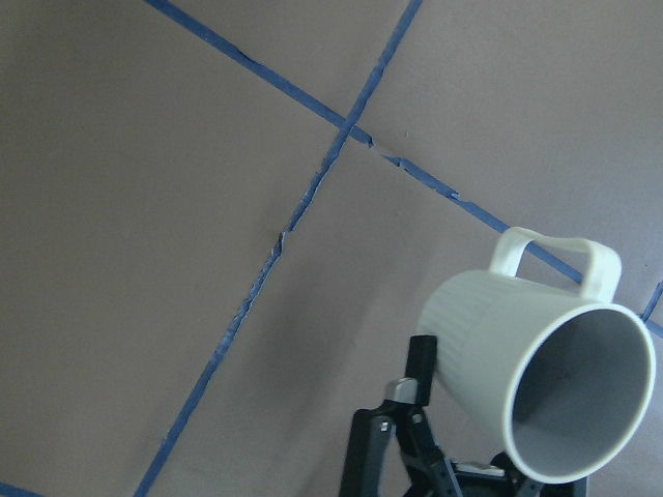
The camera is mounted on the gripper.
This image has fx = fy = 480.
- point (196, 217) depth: 39.3 cm.
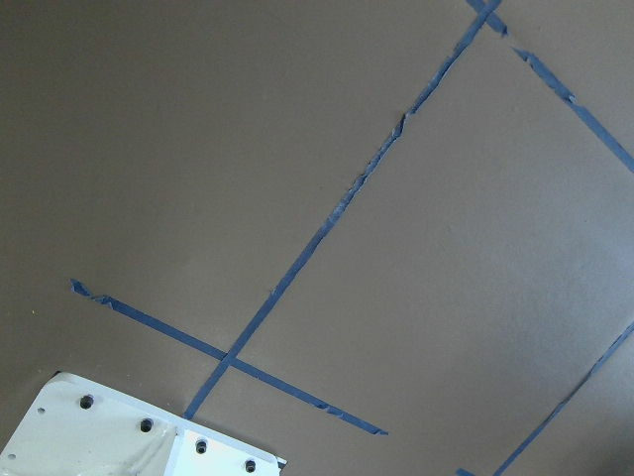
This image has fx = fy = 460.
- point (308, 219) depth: 42.2 cm.
